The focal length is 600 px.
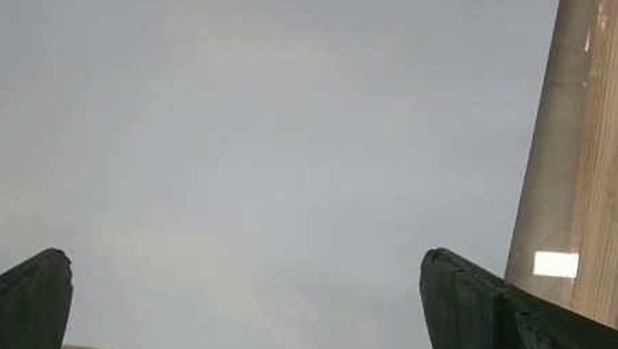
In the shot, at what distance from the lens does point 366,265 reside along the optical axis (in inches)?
11.36

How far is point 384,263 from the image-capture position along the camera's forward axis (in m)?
0.28

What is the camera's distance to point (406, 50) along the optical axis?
25.6 centimetres

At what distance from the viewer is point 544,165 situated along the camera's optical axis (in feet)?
0.80

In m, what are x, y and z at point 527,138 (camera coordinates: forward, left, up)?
(0.244, -0.085, 0.014)

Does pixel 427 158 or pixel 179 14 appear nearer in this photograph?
pixel 427 158

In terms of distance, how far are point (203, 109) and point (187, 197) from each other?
52 mm

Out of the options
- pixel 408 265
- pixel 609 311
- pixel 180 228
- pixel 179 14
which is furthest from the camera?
pixel 180 228

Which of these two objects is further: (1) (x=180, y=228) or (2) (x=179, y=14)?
(1) (x=180, y=228)

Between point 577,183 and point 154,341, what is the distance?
26.2 cm

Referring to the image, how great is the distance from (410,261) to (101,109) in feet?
0.64

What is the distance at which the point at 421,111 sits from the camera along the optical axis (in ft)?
0.85

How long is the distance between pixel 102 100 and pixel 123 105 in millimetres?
15

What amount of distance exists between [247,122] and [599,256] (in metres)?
0.17

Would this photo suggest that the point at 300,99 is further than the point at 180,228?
No

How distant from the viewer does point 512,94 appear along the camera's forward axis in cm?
24.2

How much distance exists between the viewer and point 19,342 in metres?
0.11

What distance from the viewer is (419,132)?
0.26 metres

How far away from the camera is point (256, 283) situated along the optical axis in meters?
0.32

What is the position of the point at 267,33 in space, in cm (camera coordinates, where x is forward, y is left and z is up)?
(28.3, 2.0, 6.6)

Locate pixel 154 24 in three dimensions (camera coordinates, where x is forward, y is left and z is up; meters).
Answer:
(0.310, 0.081, 0.079)

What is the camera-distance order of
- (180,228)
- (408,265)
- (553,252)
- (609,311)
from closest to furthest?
(609,311) < (553,252) < (408,265) < (180,228)

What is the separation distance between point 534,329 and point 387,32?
0.600 ft
